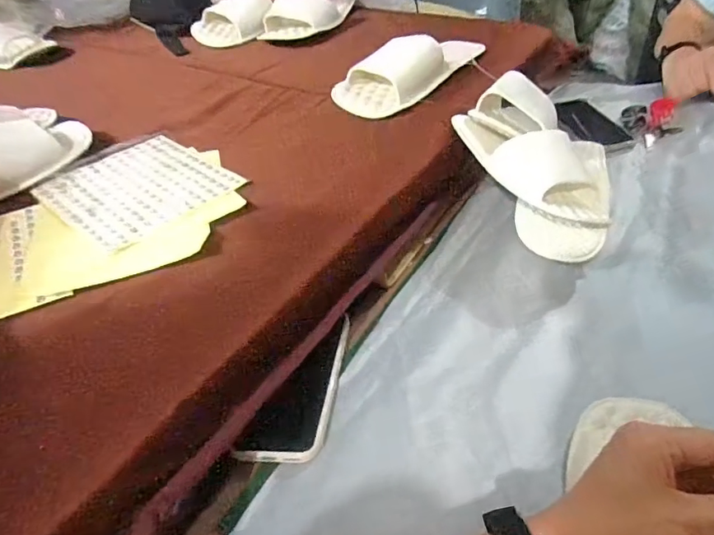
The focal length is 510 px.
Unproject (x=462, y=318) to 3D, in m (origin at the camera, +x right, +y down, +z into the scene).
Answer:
(0.110, 0.053, 0.520)

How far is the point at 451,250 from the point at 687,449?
1.110ft

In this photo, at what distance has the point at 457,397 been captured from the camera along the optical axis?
45.3 centimetres

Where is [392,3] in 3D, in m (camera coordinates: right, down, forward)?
(0.078, -0.569, 1.087)

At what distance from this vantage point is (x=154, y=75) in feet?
2.662

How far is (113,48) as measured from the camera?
3.052 feet

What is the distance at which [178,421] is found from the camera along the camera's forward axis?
1.143 feet

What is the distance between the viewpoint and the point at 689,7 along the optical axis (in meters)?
0.896

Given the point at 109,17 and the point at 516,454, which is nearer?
the point at 516,454

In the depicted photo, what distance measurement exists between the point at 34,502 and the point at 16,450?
0.039 meters

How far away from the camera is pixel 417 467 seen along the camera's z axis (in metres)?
0.411

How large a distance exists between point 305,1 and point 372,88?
372 mm

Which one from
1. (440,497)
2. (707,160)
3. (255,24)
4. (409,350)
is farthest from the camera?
(255,24)

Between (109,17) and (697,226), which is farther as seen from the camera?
(109,17)

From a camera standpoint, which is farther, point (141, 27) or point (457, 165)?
point (141, 27)

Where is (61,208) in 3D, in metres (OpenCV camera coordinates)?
(-0.292, -0.058, 0.519)

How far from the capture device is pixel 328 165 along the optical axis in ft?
1.839

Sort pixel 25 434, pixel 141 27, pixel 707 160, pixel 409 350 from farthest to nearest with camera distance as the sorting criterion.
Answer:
pixel 141 27, pixel 707 160, pixel 409 350, pixel 25 434

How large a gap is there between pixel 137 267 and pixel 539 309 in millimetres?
387

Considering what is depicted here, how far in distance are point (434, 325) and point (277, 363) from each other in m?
0.179

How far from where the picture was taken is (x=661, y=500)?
0.277 m

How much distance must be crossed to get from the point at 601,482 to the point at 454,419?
16.0cm

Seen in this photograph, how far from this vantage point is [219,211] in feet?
1.643
